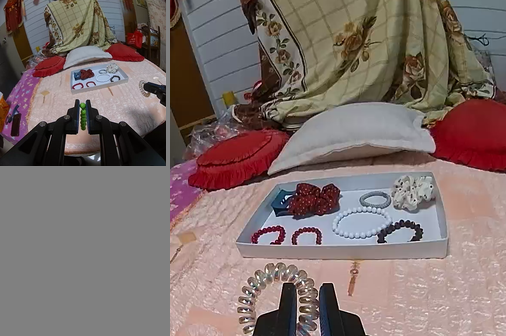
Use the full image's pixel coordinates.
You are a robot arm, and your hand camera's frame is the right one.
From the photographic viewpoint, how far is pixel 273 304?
122 mm

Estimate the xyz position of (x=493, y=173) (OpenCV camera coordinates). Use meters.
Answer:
(0.343, -0.005, 0.516)

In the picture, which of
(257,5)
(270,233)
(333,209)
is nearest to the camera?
(270,233)

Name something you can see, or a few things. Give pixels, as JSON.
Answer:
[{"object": "clear coil hair tie", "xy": [256, 293]}]

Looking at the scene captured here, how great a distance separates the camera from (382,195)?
504 millimetres

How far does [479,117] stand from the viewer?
613 mm

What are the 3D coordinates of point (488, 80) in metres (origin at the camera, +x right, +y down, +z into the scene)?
(0.701, -0.440, 1.051)

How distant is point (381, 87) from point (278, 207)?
74.8 centimetres

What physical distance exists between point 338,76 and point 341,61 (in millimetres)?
71

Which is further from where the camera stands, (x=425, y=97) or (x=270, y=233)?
(x=425, y=97)

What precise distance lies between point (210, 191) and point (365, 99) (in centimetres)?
67.5

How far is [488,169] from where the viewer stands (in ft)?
1.723

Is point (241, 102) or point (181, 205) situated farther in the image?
point (241, 102)

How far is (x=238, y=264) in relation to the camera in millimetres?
396

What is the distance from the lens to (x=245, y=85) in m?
1.375

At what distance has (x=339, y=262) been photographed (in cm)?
36.5

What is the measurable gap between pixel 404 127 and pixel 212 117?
49.68 inches

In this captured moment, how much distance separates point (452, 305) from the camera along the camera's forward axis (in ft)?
0.859
